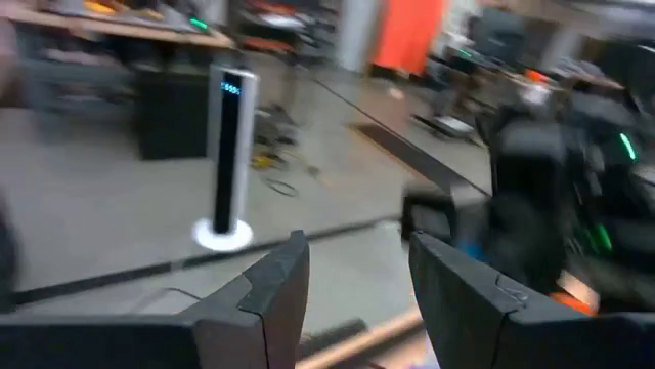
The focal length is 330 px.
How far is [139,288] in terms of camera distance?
146.8cm

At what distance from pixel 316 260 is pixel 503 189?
166.2 cm

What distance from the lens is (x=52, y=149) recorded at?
2235 mm

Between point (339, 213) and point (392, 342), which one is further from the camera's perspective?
point (339, 213)

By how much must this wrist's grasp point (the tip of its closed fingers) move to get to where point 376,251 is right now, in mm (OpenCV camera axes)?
(270, 372, 1924)

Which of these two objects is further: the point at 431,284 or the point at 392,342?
the point at 392,342

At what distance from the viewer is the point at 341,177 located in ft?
9.080

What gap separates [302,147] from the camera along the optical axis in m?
3.102

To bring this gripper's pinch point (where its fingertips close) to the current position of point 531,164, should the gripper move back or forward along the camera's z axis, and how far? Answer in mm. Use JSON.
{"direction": "forward", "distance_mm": 129}

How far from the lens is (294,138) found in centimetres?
322.4

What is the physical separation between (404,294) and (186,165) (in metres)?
1.751

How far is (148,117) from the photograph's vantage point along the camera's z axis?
2206 mm

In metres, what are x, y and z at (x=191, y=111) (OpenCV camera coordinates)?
(-0.974, -0.537, 2.322)

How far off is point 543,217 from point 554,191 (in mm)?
22

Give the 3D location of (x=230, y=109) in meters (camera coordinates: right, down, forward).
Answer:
(-0.438, -0.344, 1.454)

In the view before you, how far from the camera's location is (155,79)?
83.02 inches

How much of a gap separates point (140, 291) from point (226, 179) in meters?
0.625

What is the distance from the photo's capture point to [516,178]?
24.9 cm

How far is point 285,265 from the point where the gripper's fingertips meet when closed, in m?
0.036

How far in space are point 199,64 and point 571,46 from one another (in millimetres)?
4343

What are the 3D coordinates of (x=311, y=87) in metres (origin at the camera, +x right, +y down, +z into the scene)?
(-0.278, -1.478, 4.905)

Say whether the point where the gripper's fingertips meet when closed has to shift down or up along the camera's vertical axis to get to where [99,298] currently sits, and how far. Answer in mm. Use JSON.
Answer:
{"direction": "down", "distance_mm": 449}

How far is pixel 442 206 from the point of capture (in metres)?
0.293

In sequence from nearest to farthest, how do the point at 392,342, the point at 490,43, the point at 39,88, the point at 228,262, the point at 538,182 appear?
the point at 538,182
the point at 392,342
the point at 228,262
the point at 39,88
the point at 490,43

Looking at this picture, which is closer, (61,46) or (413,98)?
(61,46)

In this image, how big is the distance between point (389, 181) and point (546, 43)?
10.112 feet

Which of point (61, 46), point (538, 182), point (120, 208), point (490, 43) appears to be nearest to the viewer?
point (538, 182)
